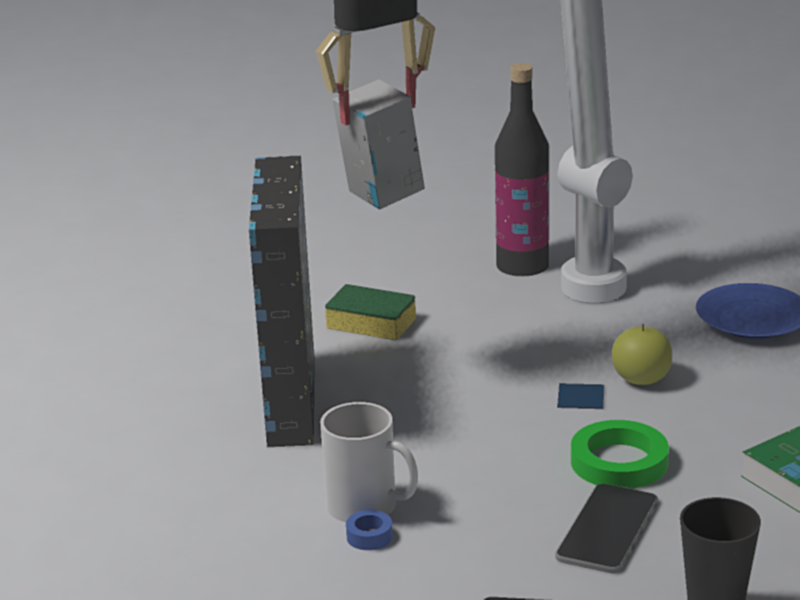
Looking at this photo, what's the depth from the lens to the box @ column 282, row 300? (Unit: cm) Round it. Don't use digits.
two hundred thirteen centimetres
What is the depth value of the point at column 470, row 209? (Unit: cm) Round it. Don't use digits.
two hundred eighty-one centimetres
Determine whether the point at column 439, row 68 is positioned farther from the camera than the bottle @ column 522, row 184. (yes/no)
yes
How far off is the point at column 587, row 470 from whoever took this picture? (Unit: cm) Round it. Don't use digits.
two hundred twelve centimetres
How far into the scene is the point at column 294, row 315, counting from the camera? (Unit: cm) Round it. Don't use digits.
two hundred fourteen centimetres
